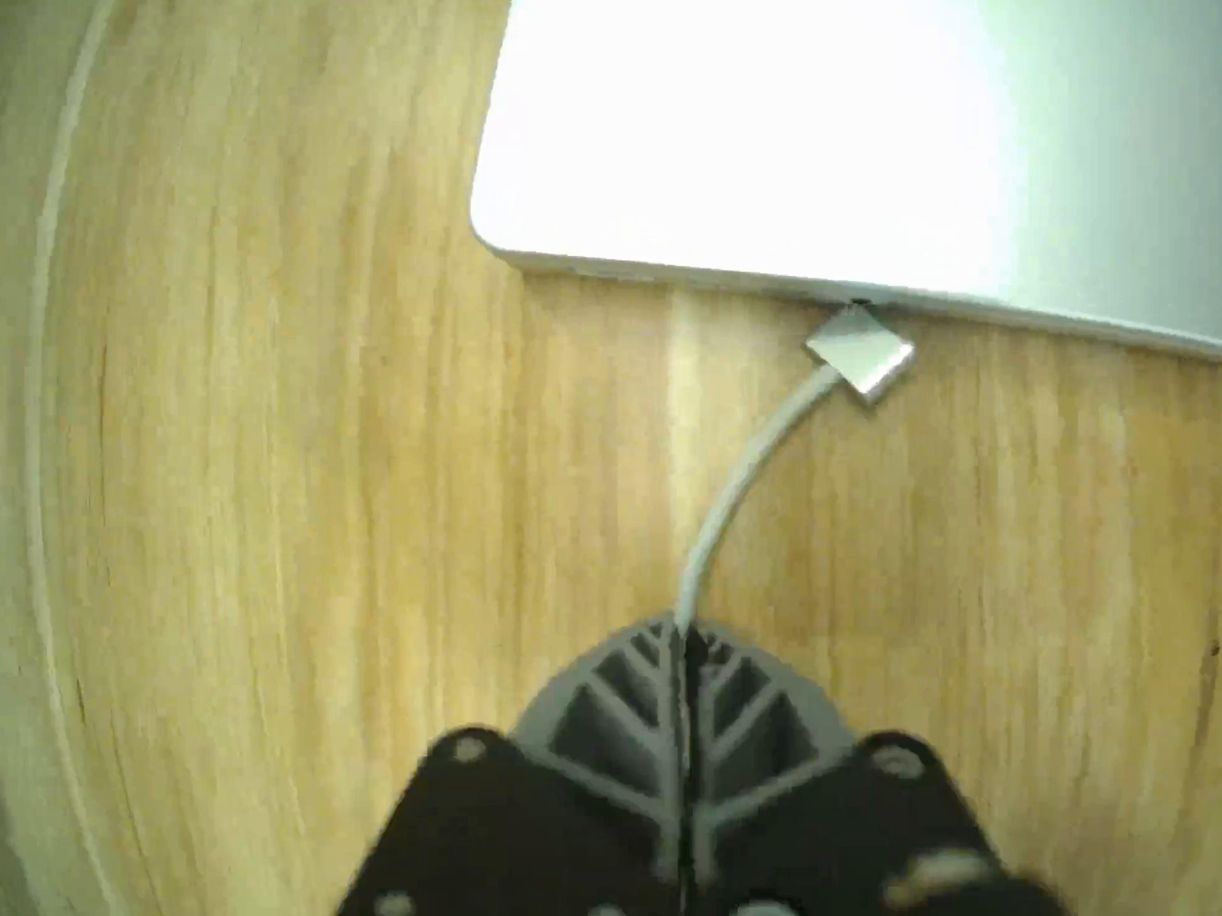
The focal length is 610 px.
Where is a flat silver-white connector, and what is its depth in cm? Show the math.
Pixel: (859, 356)
Edges: (831, 317), (893, 380)
Size in pixels = sqrt((893 - 831)^2 + (380 - 317)^2) = 88 px
True size: about 1.6 cm
Depth = focal length * true size / size in pixels = 610 * 1.6 / 88 = 11.1 cm
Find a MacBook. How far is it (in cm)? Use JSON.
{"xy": [885, 97], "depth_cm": 10.0}
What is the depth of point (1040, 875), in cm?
11.1
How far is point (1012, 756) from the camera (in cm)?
11.3
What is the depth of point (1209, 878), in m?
0.11
